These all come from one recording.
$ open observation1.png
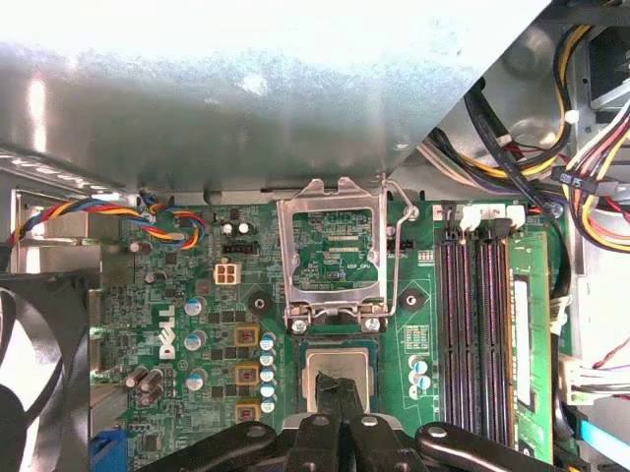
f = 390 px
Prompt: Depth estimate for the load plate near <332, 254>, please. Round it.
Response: Around 19 centimeters.

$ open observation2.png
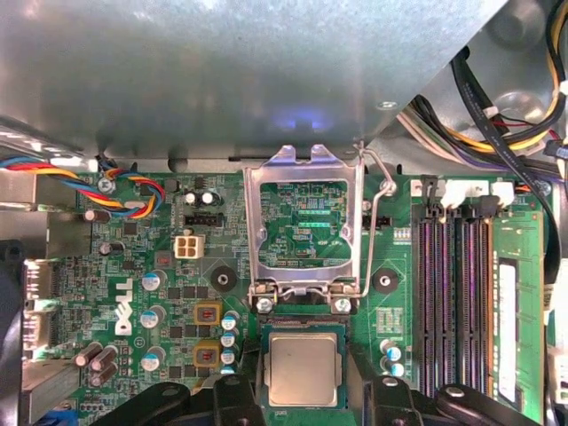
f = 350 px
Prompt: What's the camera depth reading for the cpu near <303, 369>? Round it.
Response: Around 15 centimeters.

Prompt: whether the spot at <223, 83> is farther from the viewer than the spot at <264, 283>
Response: No.

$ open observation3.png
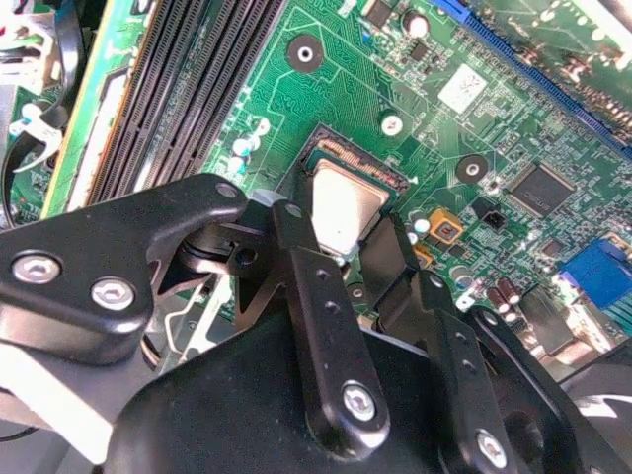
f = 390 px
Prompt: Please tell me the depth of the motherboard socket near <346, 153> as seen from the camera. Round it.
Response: Around 14 centimeters.

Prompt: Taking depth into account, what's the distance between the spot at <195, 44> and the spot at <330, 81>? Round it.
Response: Around 5 centimeters.

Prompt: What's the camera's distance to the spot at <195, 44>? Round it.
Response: Around 13 centimeters.

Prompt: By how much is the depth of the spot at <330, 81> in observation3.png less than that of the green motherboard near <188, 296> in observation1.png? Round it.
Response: 6 centimeters.

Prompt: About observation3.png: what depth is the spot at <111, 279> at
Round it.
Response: Around 7 centimeters.

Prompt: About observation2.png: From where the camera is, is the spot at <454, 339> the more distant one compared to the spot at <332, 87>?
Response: Yes.

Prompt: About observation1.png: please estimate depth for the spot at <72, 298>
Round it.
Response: Around 13 centimeters.

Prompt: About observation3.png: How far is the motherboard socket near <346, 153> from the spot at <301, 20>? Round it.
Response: Around 5 centimeters.

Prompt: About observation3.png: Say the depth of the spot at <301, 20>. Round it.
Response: Around 12 centimeters.

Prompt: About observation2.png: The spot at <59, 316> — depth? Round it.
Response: Around 16 centimeters.

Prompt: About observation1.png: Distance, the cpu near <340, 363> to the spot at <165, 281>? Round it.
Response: Around 9 centimeters.

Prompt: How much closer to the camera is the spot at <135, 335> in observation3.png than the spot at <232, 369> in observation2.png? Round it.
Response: 9 centimeters.

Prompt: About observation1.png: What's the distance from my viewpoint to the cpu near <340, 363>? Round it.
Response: Around 18 centimeters.

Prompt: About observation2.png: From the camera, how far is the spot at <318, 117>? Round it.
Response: Around 11 centimeters.

